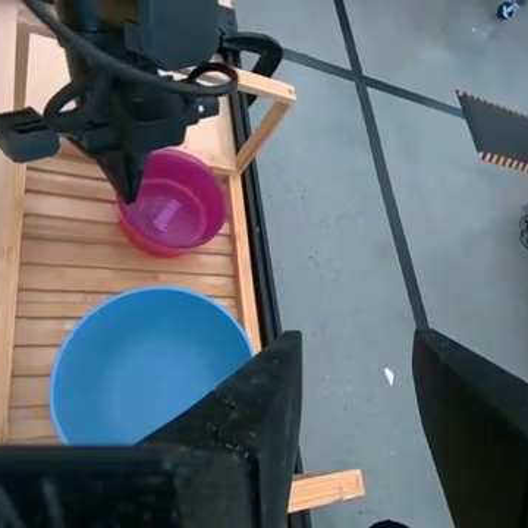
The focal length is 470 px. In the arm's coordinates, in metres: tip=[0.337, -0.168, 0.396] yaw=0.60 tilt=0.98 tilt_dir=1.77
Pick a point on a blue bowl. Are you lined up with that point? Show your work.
Blue bowl: at (153, 349)
Going straight down, the gripper lands at: (89, 479)
Offset right in the picture: about 0.019 m
Offset up in the picture: about 0.099 m
Picture right, in the arm's axes = (cos(yaw), sin(yaw)) = (cos(0.60), sin(0.60)) = (0.825, 0.565)
Picture up, in the arm's axes = (-sin(yaw), cos(yaw)) = (-0.565, 0.825)
Move = offset right * picture right + offset up * picture up = 0.019 * (0.825, 0.565) + 0.099 * (-0.565, 0.825) = (-0.040, 0.092) m
Goal = tip + move = (0.337, -0.168) + (-0.040, 0.092) = (0.297, -0.076) m
Length of the move = sqrt((-0.040)^2 + 0.092^2) = 0.100 m
Lined up (within 0.02 m)? 0.100 >= 0.02, so no
